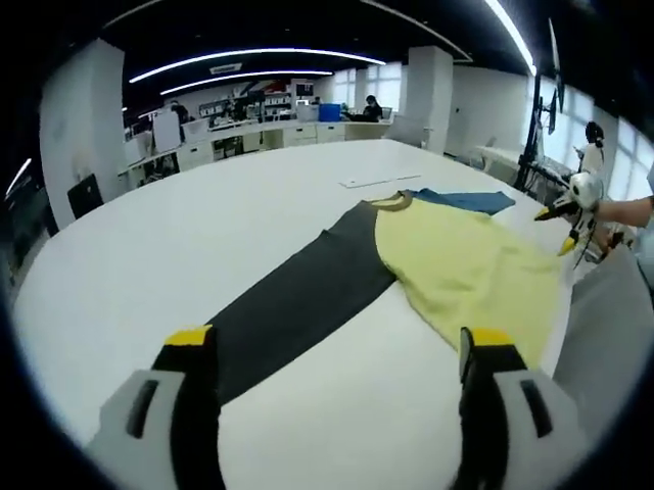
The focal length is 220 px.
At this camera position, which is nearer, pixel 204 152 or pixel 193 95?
pixel 204 152

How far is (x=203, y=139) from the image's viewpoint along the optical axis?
167.1 cm

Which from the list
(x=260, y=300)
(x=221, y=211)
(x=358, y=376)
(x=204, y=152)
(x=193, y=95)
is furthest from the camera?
(x=193, y=95)

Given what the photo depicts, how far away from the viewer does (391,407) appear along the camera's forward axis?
15.6cm

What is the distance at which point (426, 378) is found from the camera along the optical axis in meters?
0.177

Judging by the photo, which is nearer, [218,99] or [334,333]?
[334,333]

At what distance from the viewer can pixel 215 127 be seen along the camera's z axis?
4146mm

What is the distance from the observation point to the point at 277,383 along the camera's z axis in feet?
0.577

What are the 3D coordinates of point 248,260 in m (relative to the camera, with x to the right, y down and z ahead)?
(-0.135, 0.031, 0.311)

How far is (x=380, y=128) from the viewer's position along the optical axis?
2724 millimetres

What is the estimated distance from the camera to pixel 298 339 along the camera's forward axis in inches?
8.33

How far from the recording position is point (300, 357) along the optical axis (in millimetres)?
200

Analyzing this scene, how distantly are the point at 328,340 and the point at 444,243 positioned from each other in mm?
250

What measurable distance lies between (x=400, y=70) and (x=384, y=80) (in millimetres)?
555

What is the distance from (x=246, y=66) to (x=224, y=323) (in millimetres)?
6324

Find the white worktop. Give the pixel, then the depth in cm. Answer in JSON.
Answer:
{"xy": [204, 204], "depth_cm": 47.1}

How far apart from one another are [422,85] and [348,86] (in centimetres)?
309.9

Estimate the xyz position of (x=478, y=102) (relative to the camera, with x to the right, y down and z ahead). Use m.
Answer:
(3.073, -2.994, 3.174)
